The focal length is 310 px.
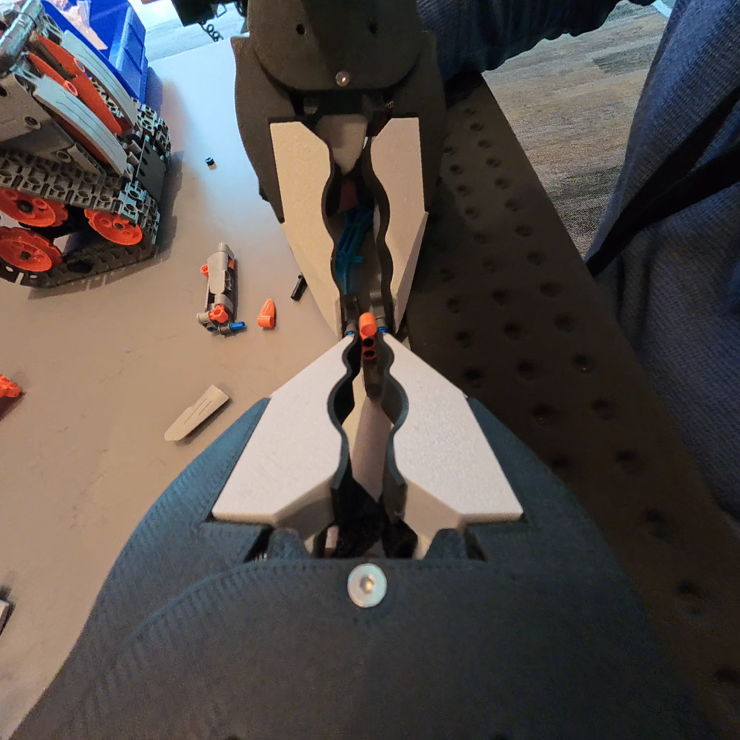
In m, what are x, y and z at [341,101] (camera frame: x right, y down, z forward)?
(-0.013, -0.124, 0.143)

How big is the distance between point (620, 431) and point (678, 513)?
32 millimetres

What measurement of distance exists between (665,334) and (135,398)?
1.000 feet

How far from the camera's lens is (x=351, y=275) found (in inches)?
8.15

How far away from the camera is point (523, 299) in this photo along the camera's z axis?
159 mm

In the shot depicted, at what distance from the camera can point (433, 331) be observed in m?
0.160

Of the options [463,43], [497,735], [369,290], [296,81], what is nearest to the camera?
[497,735]

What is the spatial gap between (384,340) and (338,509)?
0.070 metres

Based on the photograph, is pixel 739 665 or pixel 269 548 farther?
pixel 739 665

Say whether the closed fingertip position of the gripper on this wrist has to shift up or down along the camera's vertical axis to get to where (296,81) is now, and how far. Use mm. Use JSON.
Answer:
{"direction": "up", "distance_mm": 107}

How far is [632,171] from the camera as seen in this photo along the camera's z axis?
18.1cm

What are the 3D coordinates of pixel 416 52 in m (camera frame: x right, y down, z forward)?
(0.020, -0.138, 0.135)

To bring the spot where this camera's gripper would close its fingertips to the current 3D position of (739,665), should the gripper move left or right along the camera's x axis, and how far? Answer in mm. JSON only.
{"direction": "right", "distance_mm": 111}

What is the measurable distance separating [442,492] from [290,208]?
0.456 ft

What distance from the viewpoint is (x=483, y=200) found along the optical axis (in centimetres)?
19.2

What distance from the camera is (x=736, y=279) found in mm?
138

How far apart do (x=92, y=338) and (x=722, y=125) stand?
37.9 centimetres

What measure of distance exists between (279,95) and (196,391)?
0.160 meters

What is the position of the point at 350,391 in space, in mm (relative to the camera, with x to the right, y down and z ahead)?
(-7, 7, 104)

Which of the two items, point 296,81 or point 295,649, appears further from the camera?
point 296,81

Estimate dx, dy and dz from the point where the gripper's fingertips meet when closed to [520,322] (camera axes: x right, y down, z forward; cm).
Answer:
(7.4, -0.8, 0.2)

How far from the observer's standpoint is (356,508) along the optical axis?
14.9 cm

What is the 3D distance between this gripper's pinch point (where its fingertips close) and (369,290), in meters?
0.060

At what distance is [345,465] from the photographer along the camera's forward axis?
74 millimetres

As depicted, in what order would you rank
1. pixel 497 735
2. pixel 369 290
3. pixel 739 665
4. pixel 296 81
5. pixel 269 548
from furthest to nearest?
pixel 369 290 → pixel 296 81 → pixel 739 665 → pixel 269 548 → pixel 497 735

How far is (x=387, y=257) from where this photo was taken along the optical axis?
0.161m

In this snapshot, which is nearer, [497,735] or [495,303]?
[497,735]
